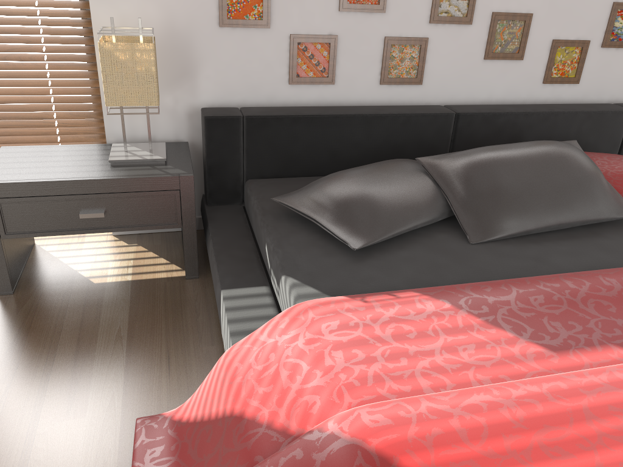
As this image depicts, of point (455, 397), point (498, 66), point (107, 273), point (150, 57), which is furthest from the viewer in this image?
point (498, 66)

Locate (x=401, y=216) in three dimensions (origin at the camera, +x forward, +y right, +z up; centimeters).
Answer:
(176, 29, 6)

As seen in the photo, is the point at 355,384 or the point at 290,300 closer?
the point at 355,384

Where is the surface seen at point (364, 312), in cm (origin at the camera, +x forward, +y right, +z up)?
(133, 13, -20)

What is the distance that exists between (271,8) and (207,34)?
27cm

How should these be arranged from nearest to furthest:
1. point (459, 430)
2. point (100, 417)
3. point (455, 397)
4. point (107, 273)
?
point (459, 430), point (455, 397), point (100, 417), point (107, 273)

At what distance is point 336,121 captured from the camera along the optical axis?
2.21 metres

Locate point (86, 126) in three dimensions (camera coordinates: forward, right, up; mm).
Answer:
(2405, -1005, 476)

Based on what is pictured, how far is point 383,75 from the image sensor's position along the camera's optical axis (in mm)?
2356

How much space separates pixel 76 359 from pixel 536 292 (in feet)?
4.42

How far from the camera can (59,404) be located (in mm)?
1468

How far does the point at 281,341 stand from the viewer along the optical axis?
1.29 meters

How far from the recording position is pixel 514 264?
166 centimetres

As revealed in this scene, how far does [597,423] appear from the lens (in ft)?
3.32

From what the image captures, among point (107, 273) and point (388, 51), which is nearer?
point (107, 273)

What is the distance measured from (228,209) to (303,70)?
664 mm

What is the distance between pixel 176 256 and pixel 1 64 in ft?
3.54

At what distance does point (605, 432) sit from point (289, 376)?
62cm

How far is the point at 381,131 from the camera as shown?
2274mm

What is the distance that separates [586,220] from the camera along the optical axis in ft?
6.22

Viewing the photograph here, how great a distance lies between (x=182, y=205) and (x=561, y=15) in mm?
1900

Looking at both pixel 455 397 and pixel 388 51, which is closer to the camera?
pixel 455 397

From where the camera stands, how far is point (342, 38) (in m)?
2.25
